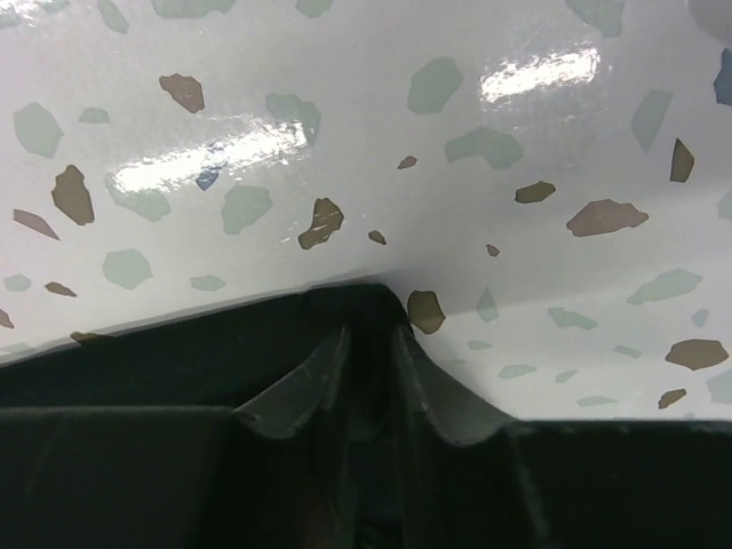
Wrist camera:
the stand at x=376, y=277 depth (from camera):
Not in view
